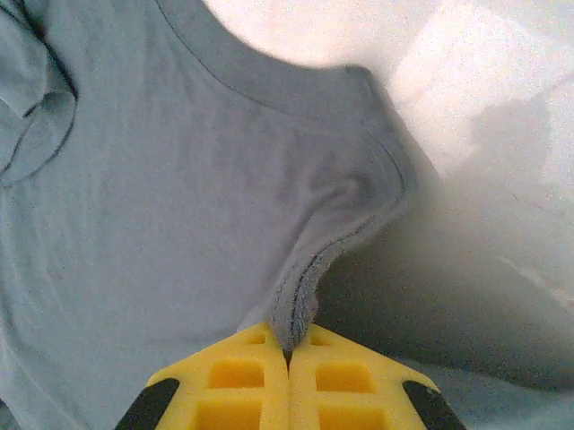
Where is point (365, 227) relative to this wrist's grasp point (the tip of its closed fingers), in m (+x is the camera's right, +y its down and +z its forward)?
(0.038, -0.027, 0.081)

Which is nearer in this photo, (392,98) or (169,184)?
(392,98)

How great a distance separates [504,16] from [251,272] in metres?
0.183

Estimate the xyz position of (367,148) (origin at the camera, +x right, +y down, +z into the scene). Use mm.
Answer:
(41, -33, 175)

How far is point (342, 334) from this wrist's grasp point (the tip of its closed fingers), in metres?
0.122

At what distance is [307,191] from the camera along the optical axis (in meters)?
0.197

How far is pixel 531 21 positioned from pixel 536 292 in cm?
10.9

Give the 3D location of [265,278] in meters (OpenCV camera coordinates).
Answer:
(-0.013, 0.040, 0.224)

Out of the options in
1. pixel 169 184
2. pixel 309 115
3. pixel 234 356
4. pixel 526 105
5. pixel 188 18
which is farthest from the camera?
pixel 169 184

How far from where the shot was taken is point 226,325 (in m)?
0.250

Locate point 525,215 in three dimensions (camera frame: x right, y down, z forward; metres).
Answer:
(0.101, 0.000, 0.147)

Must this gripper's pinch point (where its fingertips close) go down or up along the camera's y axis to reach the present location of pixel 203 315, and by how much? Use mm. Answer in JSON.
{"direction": "down", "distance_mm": 41}

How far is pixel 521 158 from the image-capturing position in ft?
0.470

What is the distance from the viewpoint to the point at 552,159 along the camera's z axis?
13.8 centimetres

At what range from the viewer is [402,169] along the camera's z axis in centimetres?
16.7

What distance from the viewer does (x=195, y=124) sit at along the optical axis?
22.8cm

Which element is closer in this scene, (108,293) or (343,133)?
(343,133)

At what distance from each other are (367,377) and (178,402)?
3.6cm

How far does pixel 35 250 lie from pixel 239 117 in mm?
312

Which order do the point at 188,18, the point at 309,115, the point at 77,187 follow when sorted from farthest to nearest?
the point at 77,187 > the point at 188,18 > the point at 309,115

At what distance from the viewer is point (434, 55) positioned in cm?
15.2

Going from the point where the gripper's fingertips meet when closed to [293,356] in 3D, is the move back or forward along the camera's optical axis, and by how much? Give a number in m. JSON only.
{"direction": "back", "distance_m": 0.019}

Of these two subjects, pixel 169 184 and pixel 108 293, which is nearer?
pixel 169 184

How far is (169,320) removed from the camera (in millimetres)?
283

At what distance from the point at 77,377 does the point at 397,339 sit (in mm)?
372

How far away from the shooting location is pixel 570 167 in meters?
0.136

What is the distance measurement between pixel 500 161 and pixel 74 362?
442mm
